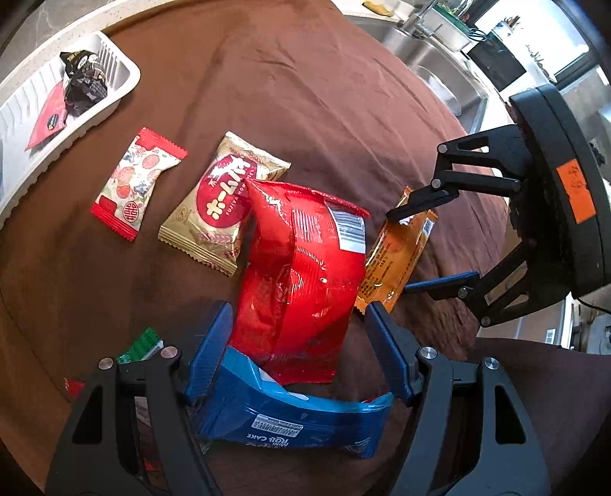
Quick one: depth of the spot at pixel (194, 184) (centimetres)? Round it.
15 centimetres
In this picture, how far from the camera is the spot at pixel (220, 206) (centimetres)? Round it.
14 centimetres
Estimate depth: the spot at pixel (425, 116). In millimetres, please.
270 millimetres
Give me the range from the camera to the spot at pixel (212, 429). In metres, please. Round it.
0.10 metres
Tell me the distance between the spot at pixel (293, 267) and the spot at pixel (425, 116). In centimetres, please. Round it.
31 centimetres
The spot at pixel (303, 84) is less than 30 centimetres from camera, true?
yes
